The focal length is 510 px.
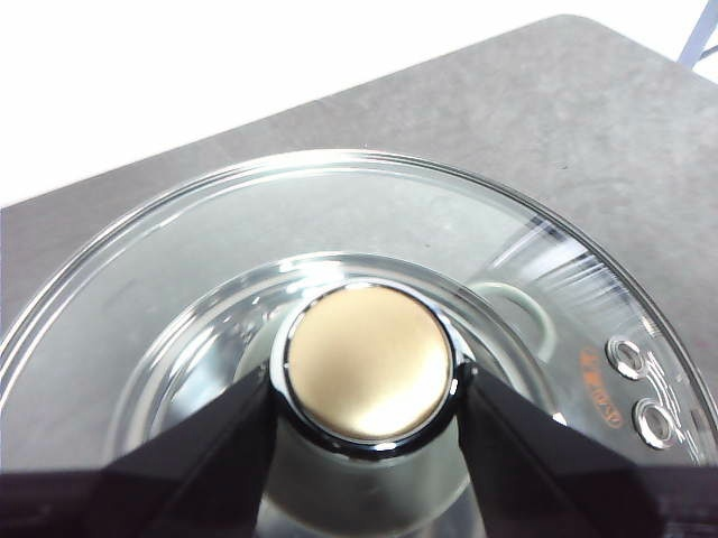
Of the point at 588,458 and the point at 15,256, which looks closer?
the point at 588,458

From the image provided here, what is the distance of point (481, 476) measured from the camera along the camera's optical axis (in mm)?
106

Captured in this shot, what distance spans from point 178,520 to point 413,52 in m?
0.78

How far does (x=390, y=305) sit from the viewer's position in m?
0.12

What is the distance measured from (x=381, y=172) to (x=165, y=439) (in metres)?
0.15

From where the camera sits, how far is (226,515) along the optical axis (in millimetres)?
92

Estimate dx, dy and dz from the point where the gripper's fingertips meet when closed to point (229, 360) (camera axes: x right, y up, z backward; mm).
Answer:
(-48, -5, -46)

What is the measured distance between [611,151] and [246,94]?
0.47 m

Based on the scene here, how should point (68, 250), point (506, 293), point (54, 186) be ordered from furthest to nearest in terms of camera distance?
point (54, 186), point (68, 250), point (506, 293)

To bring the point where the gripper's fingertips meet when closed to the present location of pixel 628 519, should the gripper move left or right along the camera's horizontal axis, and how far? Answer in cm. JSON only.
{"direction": "right", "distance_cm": 3.0}

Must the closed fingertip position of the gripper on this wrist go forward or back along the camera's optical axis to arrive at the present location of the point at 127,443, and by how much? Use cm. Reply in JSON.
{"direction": "forward", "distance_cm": 2.9}

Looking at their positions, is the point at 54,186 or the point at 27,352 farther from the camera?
the point at 54,186

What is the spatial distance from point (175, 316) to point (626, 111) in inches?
28.79

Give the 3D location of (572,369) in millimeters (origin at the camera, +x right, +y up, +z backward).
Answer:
(73, -36, -182)

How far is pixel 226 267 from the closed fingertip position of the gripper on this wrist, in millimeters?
90

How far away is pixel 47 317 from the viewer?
17.0 cm

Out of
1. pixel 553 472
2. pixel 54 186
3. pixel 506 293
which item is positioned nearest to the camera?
pixel 553 472

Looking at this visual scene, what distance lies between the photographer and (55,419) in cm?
20.0

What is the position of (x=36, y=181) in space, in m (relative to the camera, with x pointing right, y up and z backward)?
(-0.353, 0.095, -0.547)

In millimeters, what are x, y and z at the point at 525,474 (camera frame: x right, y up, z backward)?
(26, -34, -85)

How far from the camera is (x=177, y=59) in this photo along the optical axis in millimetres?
551

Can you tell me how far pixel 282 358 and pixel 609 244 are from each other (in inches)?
20.98

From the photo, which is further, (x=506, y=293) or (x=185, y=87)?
(x=185, y=87)

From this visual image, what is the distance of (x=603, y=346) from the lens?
0.18m

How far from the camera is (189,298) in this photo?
191 millimetres

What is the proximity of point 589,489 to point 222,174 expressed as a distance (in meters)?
0.17

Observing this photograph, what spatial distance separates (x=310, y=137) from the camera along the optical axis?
0.65m
